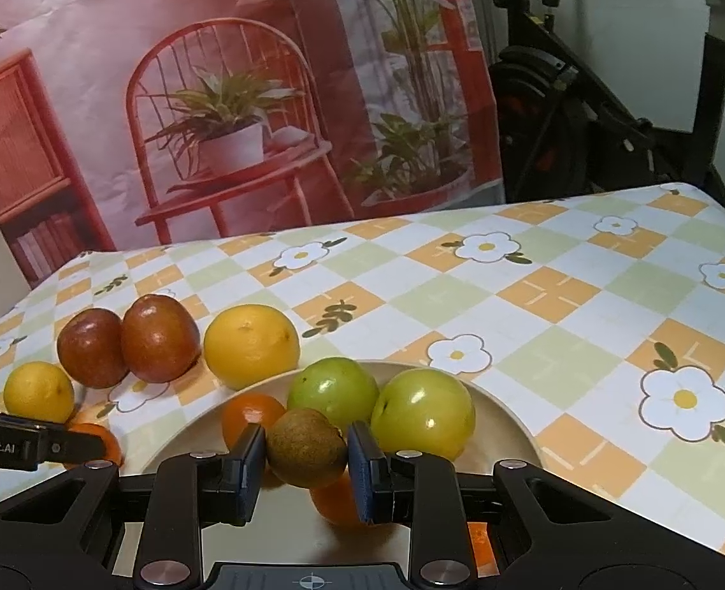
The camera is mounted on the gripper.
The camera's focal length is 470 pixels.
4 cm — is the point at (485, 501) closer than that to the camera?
no
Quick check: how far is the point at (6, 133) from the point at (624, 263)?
100.9 cm
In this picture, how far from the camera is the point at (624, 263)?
32.8 cm
